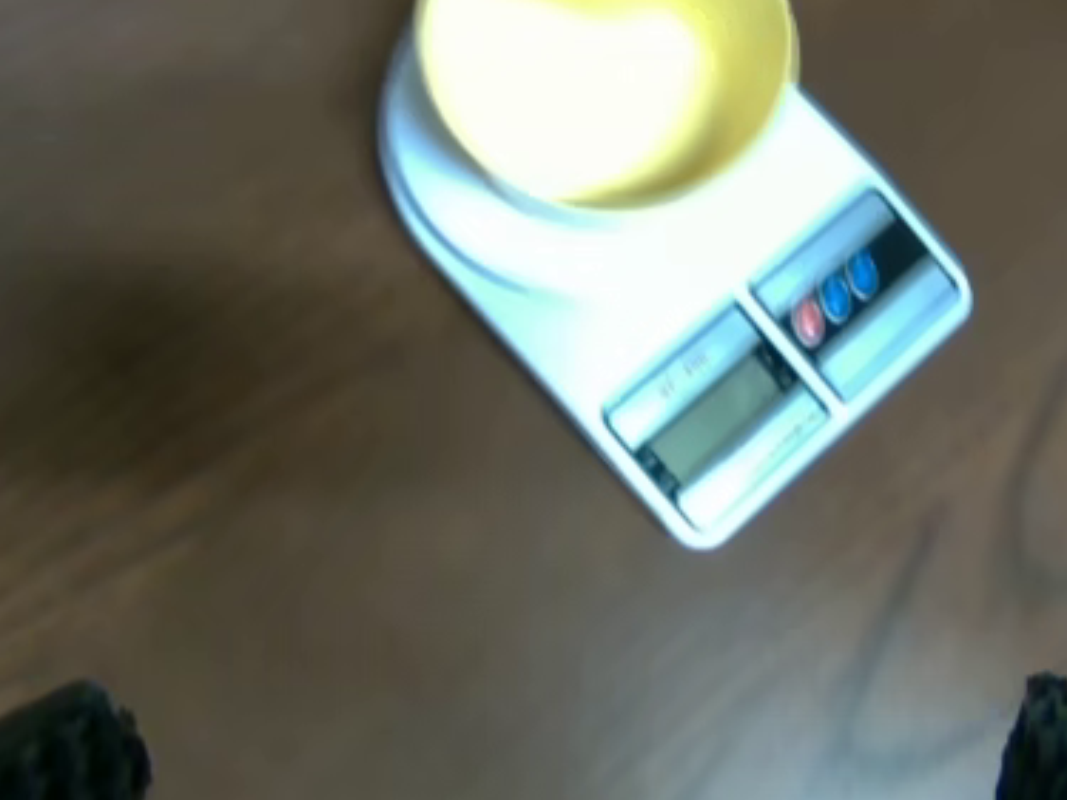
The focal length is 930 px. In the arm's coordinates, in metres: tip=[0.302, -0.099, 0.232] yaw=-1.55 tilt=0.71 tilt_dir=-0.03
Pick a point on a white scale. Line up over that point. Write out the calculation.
White scale: at (718, 317)
Spot straight below the gripper: (546, 678)
Offset right in the picture ≈ 0.061 m
Offset up in the picture ≈ 0.129 m
Picture right, in the arm's axes = (cos(yaw), sin(yaw)) = (cos(-1.55), sin(-1.55)) = (0.021, -1.000)
Picture up, in the arm's axes = (-sin(yaw), cos(yaw)) = (1.000, 0.021)
Move = offset right × picture right + offset up × picture up = 0.061 × (0.021, -1.000) + 0.129 × (1.000, 0.021) = (0.130, -0.058) m
Goal = tip + move = (0.302, -0.099) + (0.130, -0.058) = (0.432, -0.157) m
Length of the move = √(0.130² + (-0.058)²) = 0.142 m
Lined up before moving (within 0.02 m)? 0.142 ≥ 0.02, so no
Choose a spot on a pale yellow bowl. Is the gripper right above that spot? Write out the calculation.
Pale yellow bowl: at (604, 24)
Spot straight below the gripper: (546, 678)
Offset right in the picture ≈ 0.016 m
Offset up in the picture ≈ 0.232 m
Picture right, in the arm's axes = (cos(yaw), sin(yaw)) = (cos(-1.55), sin(-1.55)) = (0.021, -1.000)
Picture up, in the arm's axes = (-sin(yaw), cos(yaw)) = (1.000, 0.021)
Move = offset right × picture right + offset up × picture up = 0.016 × (0.021, -1.000) + 0.232 × (1.000, 0.021) = (0.232, -0.011) m
Goal = tip + move = (0.302, -0.099) + (0.232, -0.011) = (0.534, -0.110) m
Length of the move = √(0.232² + (-0.011)²) = 0.232 m
Lined up (within 0.02 m)? 0.232 ≥ 0.02, so no
